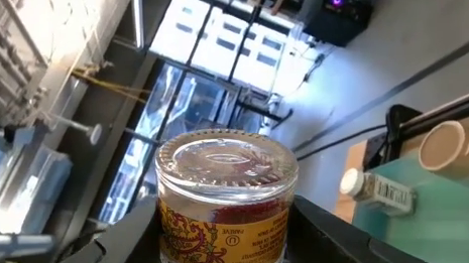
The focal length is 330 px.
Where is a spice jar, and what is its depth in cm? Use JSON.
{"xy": [464, 155], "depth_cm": 32.7}
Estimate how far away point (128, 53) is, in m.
4.071
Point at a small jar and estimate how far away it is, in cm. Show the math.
Location: (376, 191)
Endpoints: (342, 178), (414, 207)
Size in the image = sqrt((414 - 342)^2 + (207 - 178)^2) = 78 px
Real size ≈ 11.5 cm
Depth = focal length * real size / size in the image = 330 * 11.5 / 78 = 48.7 cm
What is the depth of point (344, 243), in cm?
7.4
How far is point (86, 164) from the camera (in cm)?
376.8
